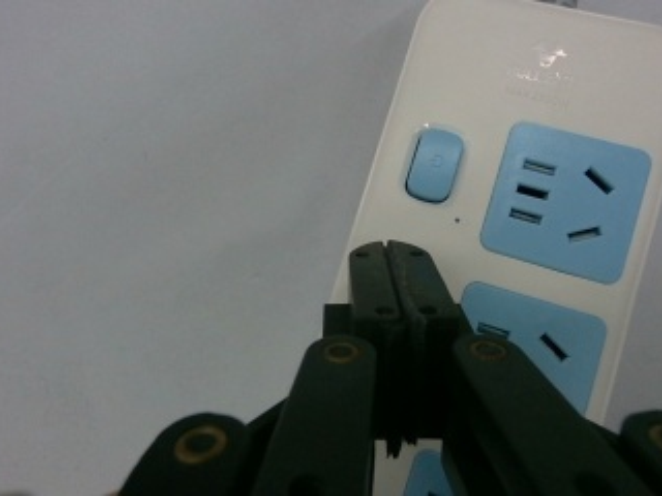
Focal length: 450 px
The blue switch is the target. Which way does the power strip have to move in the image to reach it, right or left?
left
Would the robot find the blue switch narrow enough for its fingers, which open to 27 millimetres? Answer yes or no.
yes
